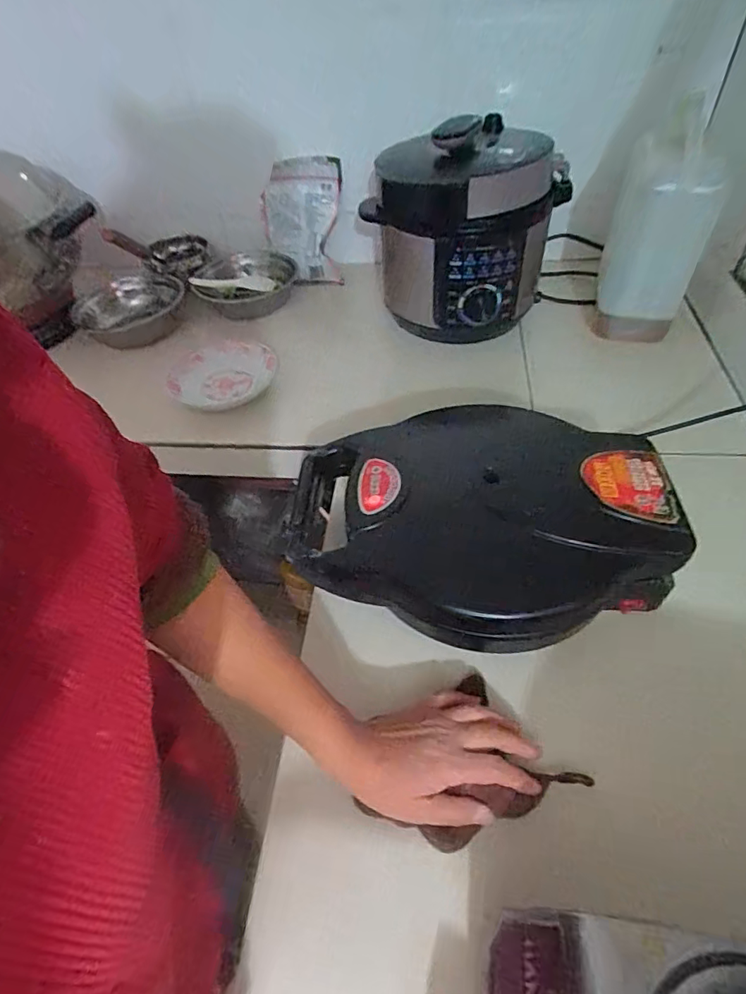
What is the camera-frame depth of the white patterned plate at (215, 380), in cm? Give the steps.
Opposite edges: (169, 389), (276, 360)
True size parallel to the image plane: about 18.1 cm
Apparent size = sqrt((276 - 169)^2 + (389 - 360)^2) = 111 px
Focal length: about 520 px
Distance from the camera = focal length * true size / apparent size = 520 * 18.1 / 111 = 84.8 cm
